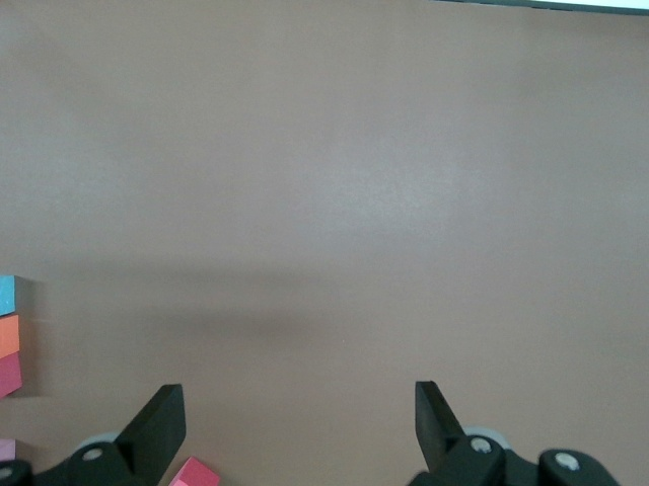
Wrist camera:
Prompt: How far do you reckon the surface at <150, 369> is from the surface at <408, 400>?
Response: About 16.7 inches

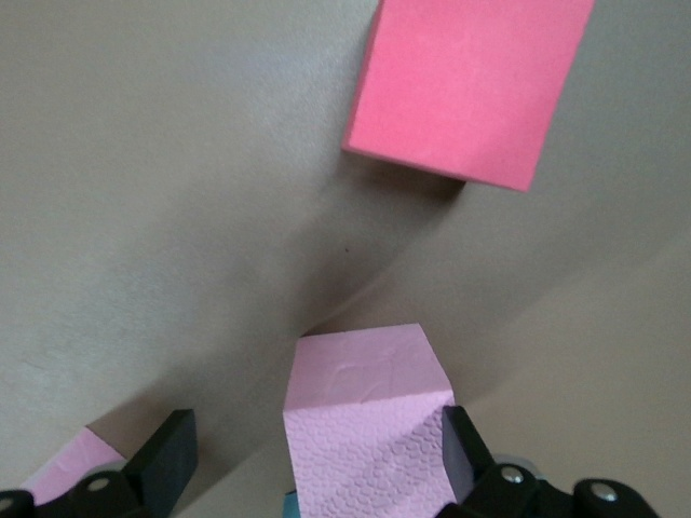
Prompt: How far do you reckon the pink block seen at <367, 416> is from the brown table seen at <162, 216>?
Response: About 4.9 inches

